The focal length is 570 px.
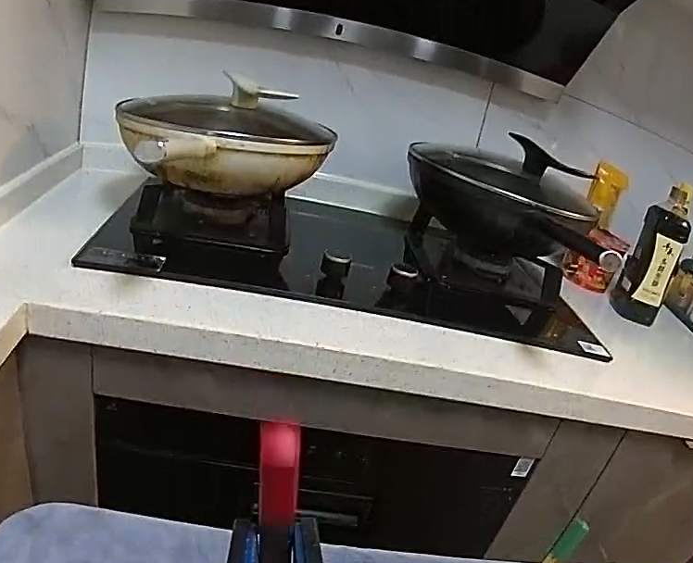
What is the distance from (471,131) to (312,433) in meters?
0.729

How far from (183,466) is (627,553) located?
77.4 cm

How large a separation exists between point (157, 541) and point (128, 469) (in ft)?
1.034

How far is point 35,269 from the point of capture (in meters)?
0.618

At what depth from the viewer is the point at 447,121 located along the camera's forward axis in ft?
3.635

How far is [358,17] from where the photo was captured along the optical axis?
3.090ft

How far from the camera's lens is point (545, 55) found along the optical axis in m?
0.967

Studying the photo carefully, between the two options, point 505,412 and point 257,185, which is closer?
point 505,412

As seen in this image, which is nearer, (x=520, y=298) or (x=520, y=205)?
(x=520, y=205)

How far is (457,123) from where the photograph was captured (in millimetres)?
1112

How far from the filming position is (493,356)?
690 millimetres

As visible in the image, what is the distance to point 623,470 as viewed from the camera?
29.43 inches

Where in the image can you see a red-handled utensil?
(278,471)

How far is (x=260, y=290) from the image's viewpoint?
690 mm

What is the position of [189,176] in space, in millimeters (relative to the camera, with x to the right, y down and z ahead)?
(-197, -140, 707)

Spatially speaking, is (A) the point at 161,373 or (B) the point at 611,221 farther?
(B) the point at 611,221

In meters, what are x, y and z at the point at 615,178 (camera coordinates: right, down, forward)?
(0.584, -0.243, 1.133)

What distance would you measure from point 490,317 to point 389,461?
0.247 metres
